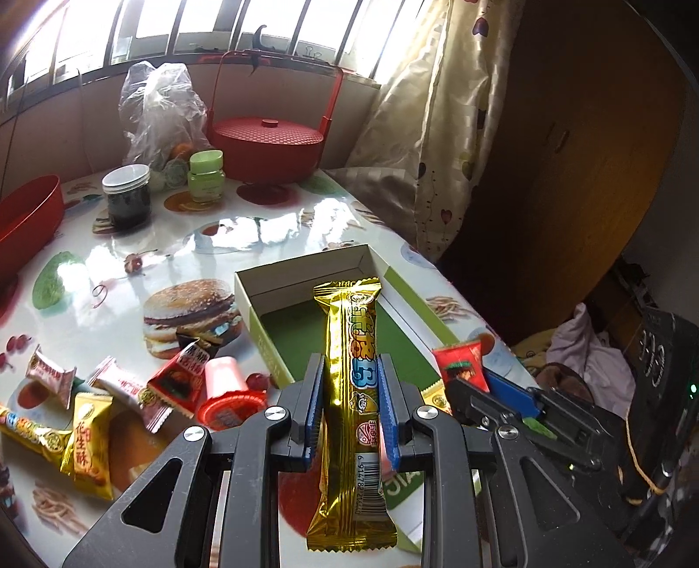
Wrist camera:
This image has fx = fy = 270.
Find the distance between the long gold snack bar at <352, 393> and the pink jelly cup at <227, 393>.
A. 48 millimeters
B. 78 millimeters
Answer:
B
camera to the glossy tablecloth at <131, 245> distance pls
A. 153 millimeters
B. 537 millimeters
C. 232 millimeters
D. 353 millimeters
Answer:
C
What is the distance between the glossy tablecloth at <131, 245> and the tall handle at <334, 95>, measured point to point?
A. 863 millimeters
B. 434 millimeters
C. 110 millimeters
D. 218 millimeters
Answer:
B
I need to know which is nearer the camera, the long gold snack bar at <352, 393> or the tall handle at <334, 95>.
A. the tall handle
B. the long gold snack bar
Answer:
B
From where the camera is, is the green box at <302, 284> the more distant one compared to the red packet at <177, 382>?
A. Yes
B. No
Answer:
A
